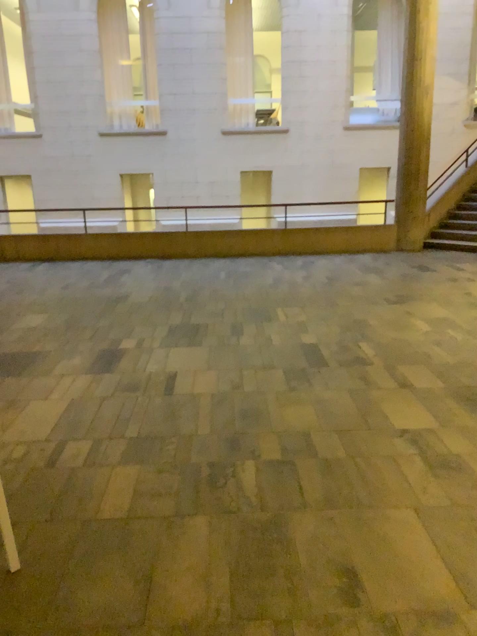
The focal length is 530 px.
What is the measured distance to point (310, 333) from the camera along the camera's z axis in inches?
191

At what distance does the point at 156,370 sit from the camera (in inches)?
162

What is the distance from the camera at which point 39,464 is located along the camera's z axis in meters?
2.85

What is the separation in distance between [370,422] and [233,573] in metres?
1.49

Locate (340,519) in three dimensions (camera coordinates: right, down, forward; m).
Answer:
(0.46, 0.93, 2.37)

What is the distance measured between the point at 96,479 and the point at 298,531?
3.48 ft

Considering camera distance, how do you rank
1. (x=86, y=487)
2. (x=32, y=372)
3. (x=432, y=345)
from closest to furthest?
(x=86, y=487), (x=32, y=372), (x=432, y=345)

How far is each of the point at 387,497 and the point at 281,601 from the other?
83 centimetres

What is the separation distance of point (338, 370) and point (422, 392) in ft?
2.16

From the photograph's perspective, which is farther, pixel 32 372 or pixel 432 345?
pixel 432 345

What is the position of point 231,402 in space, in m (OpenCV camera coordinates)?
(-0.04, 0.62, 3.59)

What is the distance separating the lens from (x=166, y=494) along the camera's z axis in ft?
8.44

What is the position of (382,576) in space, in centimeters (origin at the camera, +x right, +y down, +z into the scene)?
(55, 101, 203)

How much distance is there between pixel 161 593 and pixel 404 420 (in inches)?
74.5

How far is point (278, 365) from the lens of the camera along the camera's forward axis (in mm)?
4195

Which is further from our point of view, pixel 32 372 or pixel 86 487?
pixel 32 372

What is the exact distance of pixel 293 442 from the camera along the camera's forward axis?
305 centimetres

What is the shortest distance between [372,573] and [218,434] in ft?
4.28

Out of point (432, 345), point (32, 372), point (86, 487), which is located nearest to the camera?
point (86, 487)

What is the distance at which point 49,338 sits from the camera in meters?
4.80

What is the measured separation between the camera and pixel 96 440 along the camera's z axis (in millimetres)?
3113

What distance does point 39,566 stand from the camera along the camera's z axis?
211cm
